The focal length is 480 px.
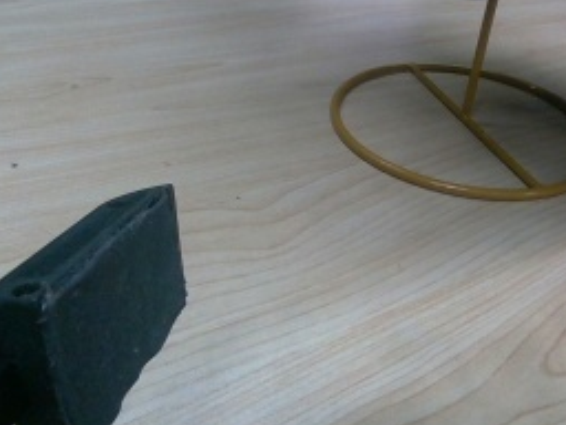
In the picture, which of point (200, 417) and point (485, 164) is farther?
point (485, 164)

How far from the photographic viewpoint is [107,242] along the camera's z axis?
0.240 ft

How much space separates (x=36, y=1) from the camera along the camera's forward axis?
454mm

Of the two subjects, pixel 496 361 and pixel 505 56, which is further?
pixel 505 56

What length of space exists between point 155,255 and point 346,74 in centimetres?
27.5

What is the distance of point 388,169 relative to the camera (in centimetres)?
23.5

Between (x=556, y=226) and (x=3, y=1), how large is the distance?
1.581ft

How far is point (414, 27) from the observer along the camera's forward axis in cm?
41.4

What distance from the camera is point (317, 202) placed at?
21.9 centimetres

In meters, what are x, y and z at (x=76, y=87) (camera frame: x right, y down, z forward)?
(-0.125, -0.077, 0.314)

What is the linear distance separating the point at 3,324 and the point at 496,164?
23.2 centimetres

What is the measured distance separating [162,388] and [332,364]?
0.168 feet

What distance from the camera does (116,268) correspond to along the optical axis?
7.4cm

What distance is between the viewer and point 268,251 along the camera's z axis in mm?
195

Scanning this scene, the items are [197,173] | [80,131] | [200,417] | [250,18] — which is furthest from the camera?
[250,18]

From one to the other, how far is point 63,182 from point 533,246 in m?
0.212

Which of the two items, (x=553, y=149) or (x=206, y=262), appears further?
(x=553, y=149)

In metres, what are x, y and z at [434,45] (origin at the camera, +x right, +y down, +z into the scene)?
(0.125, -0.138, 0.379)

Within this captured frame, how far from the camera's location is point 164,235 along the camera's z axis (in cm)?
8.8

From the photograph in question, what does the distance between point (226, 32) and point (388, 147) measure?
0.672 feet

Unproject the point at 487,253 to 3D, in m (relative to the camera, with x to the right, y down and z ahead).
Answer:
(0.085, 0.017, 0.190)

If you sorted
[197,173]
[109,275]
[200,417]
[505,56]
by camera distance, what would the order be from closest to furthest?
[109,275]
[200,417]
[197,173]
[505,56]

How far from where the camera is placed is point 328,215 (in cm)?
21.1
